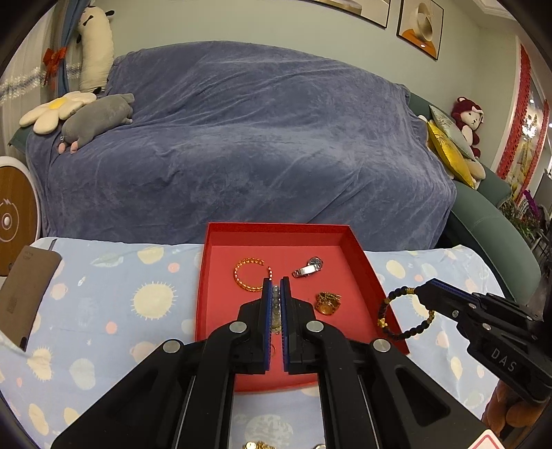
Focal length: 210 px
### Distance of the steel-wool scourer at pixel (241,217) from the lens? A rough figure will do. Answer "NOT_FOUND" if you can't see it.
NOT_FOUND

### Point to a blue-grey cover. Answer "NOT_FOUND" if you can't see it.
(242,138)

### Give the depth of the red tray at pixel (204,276) relative to the camera. A rough figure will do. Answer "NOT_FOUND" if you can't see it.
Approx. 26 centimeters

### What depth does the camera see pixel (103,297) at? A rough figure will do.
Approx. 23 centimeters

### Report the depth value at pixel (430,306). A rough figure will do.
Approx. 12 centimeters

